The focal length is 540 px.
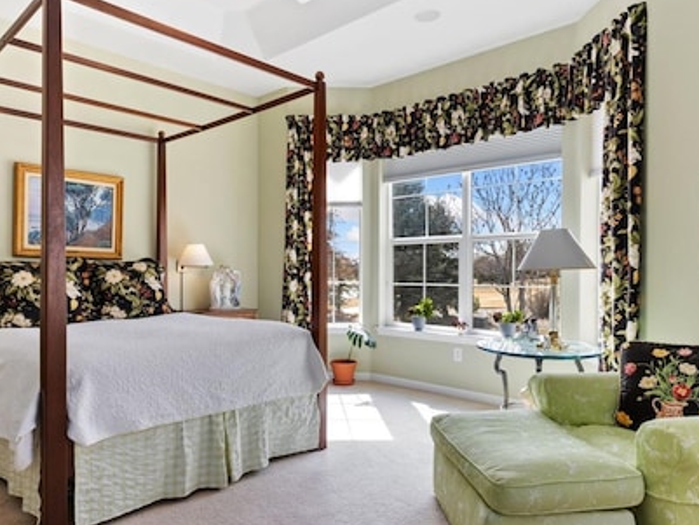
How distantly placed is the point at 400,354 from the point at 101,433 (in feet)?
10.5

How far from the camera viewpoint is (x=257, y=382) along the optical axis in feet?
9.85

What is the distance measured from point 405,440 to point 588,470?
176cm

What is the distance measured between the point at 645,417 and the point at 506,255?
2.23 meters

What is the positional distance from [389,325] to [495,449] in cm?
315

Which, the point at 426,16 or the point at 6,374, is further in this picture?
the point at 426,16

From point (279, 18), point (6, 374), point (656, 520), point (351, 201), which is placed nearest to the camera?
point (656, 520)

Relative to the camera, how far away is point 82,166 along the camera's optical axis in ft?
14.3

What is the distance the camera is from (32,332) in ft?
10.0

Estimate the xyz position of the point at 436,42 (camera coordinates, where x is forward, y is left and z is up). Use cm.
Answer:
(435, -70, 178)

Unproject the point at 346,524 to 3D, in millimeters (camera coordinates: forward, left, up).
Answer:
(2418, 18, -1180)

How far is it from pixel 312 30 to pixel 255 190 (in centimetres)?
194

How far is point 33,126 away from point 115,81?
2.67ft

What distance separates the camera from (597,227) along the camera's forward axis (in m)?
3.94

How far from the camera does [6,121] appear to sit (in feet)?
12.9

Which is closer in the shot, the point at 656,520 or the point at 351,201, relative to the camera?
the point at 656,520

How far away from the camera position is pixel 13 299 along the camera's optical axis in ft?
11.1

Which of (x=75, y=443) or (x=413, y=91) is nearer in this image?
(x=75, y=443)

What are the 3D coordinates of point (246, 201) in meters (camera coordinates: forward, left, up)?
(5.57, 1.08, 0.64)

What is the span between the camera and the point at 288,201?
207 inches

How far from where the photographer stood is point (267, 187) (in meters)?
5.59

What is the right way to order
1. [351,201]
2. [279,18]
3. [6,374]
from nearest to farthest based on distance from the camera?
1. [6,374]
2. [279,18]
3. [351,201]

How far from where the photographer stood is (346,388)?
197 inches
